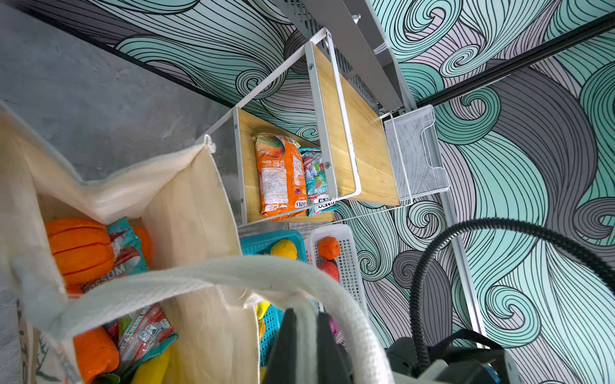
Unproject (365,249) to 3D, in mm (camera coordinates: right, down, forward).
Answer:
(253, 200, 878)

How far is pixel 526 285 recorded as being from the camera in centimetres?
60.7

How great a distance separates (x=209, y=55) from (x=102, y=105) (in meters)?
0.23

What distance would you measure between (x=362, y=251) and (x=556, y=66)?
0.77 metres

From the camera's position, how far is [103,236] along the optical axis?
236 millimetres

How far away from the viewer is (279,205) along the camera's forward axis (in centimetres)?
39.5

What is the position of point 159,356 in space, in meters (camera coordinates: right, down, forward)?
(-0.175, 0.182, 0.263)

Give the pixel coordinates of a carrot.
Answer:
[94, 352]

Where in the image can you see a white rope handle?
(206, 276)

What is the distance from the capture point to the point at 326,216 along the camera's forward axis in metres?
0.55

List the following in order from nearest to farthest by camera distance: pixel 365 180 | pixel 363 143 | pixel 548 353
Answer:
pixel 365 180 → pixel 363 143 → pixel 548 353

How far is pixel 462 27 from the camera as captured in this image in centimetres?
50.2

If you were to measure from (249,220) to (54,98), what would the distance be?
1.112ft

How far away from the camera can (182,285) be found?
0.11 meters

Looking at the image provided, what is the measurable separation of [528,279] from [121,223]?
941 mm

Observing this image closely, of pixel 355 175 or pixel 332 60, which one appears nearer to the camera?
pixel 355 175

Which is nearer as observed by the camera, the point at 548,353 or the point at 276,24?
the point at 276,24

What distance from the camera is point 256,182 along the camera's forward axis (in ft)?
1.27

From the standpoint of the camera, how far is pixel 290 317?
8.4 centimetres

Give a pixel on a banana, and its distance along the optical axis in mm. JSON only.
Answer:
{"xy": [151, 369], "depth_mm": 253}
